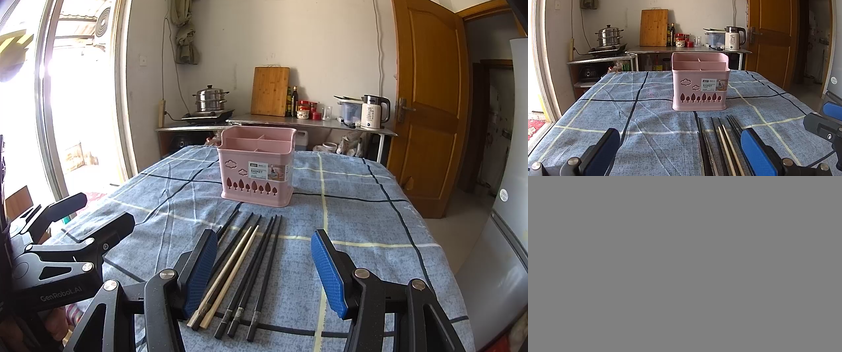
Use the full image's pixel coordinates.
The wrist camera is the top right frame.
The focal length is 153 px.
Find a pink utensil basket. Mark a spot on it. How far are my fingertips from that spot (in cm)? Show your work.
Where the fingertips would meet: pixel (679, 125), depth ≈ 13.1 cm
Pink utensil basket: pixel (699, 94), depth ≈ 38.3 cm
Forward = object depth − fingertip depth = 38.3 − 13.1 = 25.2 cm
Right of the fingertips ≈ 5.0 cm
Down from the fingertips ≈ -1.4 cm
Total distance = √(forward² + right² + down²) = √(25.2² + 5.0² + (-1.4)²) = 25.7 cm
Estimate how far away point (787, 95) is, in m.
0.45
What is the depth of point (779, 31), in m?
1.40
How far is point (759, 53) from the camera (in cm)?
147.6
